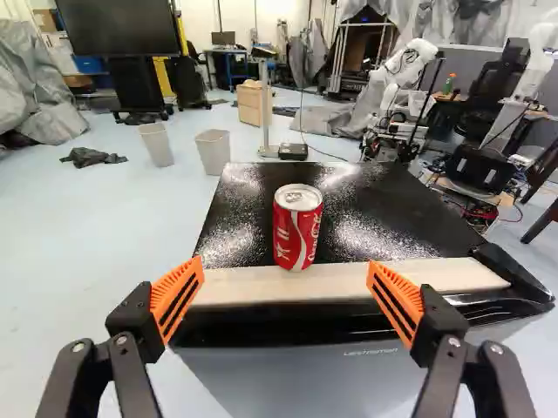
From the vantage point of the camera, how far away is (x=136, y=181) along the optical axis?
2020mm

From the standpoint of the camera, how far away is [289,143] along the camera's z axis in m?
2.706

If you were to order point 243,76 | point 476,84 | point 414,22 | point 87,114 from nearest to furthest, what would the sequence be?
1. point 476,84
2. point 414,22
3. point 87,114
4. point 243,76

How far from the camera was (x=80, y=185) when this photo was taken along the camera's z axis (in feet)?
6.374

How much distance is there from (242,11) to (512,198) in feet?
25.056

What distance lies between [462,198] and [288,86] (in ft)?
22.492

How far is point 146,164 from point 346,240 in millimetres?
2679

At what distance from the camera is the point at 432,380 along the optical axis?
3.34 inches

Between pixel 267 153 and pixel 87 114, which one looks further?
pixel 87 114

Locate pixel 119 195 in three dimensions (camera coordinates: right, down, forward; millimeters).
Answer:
(-1485, -199, 1824)

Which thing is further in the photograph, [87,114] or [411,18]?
[87,114]

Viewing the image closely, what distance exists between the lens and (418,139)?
6.592 feet

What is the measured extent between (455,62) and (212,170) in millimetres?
3243

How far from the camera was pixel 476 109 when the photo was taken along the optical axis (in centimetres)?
191.7

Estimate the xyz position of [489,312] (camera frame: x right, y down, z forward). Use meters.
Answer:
(0.267, 0.124, 0.266)

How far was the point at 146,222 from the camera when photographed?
1562 mm

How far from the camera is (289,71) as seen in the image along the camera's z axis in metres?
6.590
